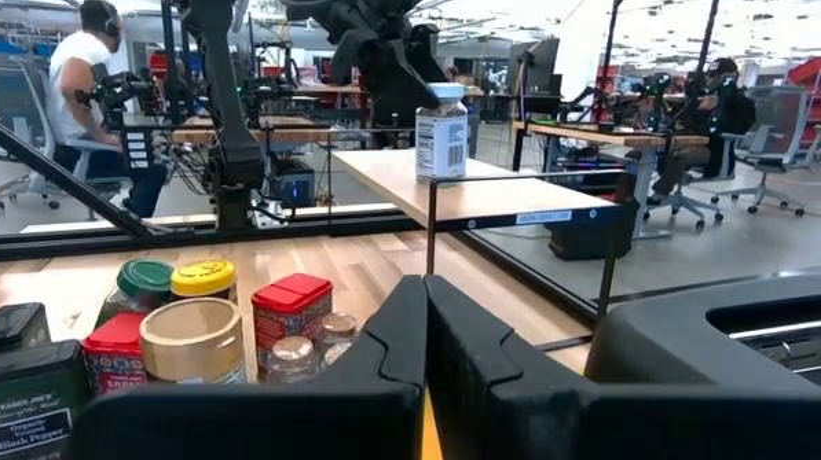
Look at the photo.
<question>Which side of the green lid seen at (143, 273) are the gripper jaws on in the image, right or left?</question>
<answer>Right</answer>
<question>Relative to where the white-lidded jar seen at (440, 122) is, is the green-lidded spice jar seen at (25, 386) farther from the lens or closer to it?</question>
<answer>Closer</answer>
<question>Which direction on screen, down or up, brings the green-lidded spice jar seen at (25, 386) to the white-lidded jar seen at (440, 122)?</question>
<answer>Up</answer>
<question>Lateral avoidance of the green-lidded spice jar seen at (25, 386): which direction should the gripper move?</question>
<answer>Right</answer>
